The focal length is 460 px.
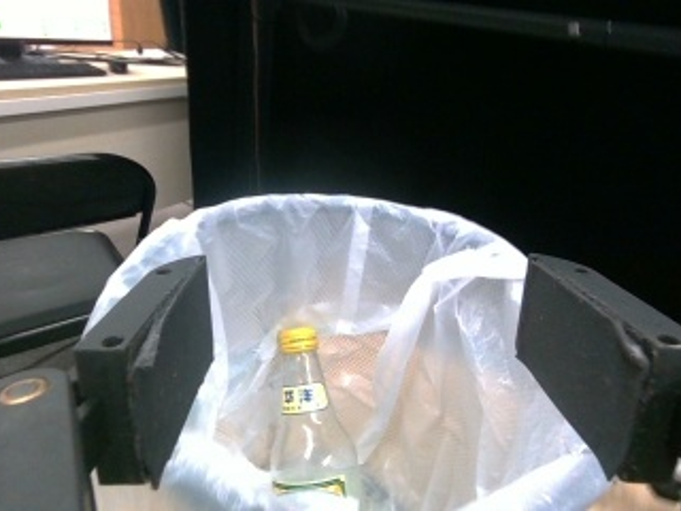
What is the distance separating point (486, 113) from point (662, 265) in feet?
1.75

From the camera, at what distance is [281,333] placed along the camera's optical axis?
0.34 metres

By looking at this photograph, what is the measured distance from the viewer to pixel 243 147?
5.400 feet

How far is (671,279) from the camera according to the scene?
104.6 centimetres

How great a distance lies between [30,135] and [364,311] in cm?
139.8

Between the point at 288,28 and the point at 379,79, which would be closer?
the point at 379,79

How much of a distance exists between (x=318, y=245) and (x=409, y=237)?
6.3cm

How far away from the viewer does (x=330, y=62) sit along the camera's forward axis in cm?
144.8

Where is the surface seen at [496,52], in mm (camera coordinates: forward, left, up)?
(1135, -379, 495)

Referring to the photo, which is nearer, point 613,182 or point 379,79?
point 613,182

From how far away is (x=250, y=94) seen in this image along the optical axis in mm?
1546

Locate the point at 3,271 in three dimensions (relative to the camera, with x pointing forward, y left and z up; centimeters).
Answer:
(101.3, 76.9, -3.6)

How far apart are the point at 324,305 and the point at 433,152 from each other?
1065 mm

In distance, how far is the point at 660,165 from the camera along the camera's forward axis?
99.3 cm

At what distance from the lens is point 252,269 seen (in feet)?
1.02

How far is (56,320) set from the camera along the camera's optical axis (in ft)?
3.01

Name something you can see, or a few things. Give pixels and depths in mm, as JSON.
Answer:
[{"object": "yellow cap", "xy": [299, 339], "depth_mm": 337}]

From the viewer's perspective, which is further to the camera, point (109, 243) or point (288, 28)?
point (288, 28)
